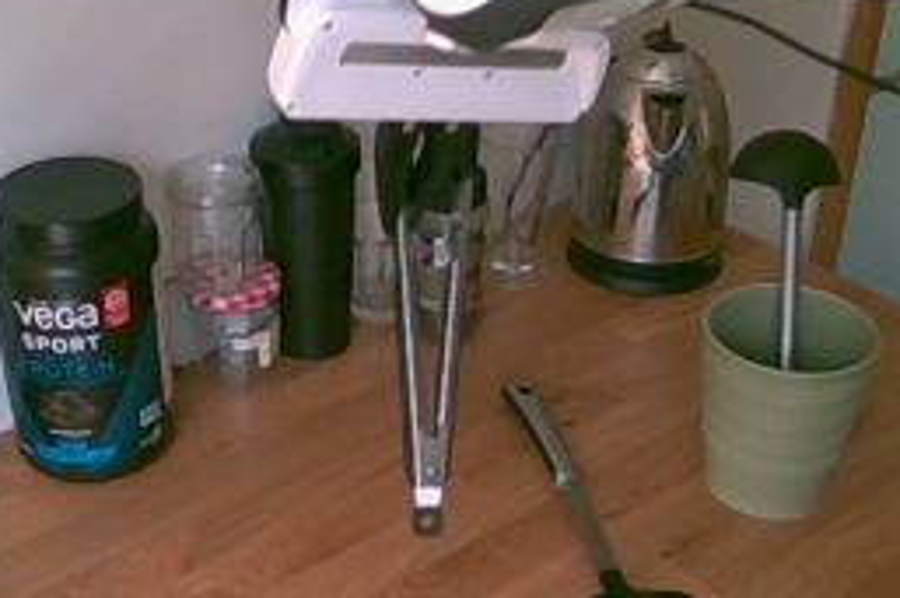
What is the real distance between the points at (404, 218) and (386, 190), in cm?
2.8
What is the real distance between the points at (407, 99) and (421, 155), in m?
0.053
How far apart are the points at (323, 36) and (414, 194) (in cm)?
14.7
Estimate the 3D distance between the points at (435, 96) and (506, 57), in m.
0.046
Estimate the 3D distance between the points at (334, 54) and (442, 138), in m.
0.106
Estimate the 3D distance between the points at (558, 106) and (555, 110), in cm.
0.3
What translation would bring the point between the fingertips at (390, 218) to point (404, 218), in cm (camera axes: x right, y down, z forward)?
0.8, 0.1, -1.4
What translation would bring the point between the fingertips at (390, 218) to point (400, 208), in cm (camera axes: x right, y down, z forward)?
0.6, -0.6, -2.1
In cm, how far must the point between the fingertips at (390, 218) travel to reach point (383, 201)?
2.3
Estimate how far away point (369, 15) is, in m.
0.767
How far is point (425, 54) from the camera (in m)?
0.798
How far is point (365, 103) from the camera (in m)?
0.809
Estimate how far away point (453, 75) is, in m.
0.810
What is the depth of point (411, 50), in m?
0.794
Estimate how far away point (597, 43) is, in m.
0.810
